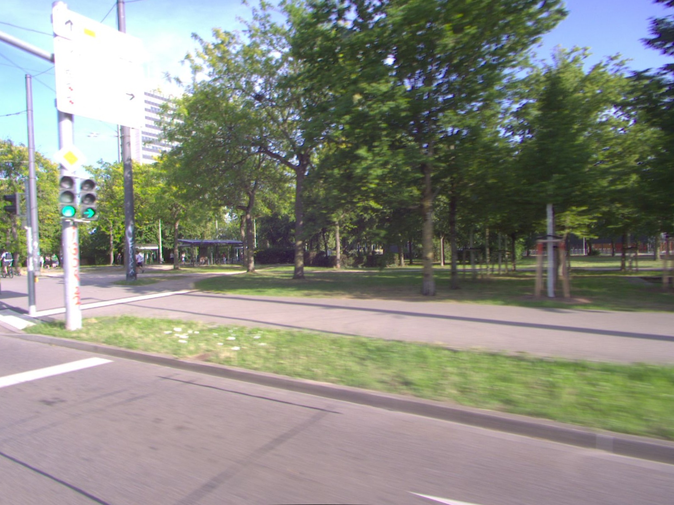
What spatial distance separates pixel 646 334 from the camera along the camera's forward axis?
6.43m

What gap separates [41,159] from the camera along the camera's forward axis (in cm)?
3443

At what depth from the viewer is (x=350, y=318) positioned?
840cm

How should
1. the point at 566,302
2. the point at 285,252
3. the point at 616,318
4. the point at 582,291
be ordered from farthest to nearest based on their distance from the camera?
1. the point at 285,252
2. the point at 582,291
3. the point at 566,302
4. the point at 616,318

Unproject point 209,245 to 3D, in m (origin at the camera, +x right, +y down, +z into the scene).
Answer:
(-16.16, -0.77, 51.58)

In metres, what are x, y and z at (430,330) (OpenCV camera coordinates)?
(1.57, 1.27, 7.04)

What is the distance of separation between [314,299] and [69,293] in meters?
10.3

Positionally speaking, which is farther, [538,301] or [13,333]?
[538,301]

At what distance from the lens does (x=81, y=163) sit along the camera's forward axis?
27.0 feet

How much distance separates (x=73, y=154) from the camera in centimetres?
813

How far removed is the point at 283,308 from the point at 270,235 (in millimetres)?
54340

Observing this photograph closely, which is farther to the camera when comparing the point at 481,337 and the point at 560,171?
the point at 560,171

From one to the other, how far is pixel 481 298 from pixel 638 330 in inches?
191

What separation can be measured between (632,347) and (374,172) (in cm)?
611

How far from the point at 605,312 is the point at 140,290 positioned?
1502 cm

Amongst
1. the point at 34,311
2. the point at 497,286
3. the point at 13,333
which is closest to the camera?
the point at 13,333

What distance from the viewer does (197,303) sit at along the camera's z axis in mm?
11572

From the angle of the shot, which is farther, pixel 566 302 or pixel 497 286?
pixel 497 286

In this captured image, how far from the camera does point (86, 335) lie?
24.7 feet

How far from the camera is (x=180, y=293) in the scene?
1451 cm

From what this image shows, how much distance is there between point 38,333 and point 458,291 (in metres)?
11.4

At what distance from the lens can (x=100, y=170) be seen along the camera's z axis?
126 feet

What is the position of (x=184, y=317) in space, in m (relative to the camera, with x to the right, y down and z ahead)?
(-3.41, 1.41, 9.07)
